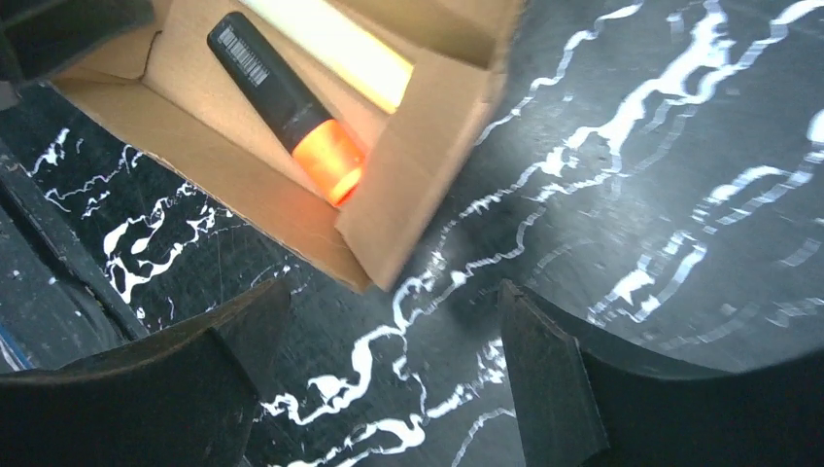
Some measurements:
Input: Turn the image a quarter turn counterclockwise. Which of the orange-capped black marker at pixel 310,133 or the pale yellow marker at pixel 310,21 would then be further right?
Output: The orange-capped black marker.
Input: If paint floods the photo upward from the bottom, does the pale yellow marker at pixel 310,21 stay clear of it longer than the orange cap at pixel 327,155?
Output: Yes.
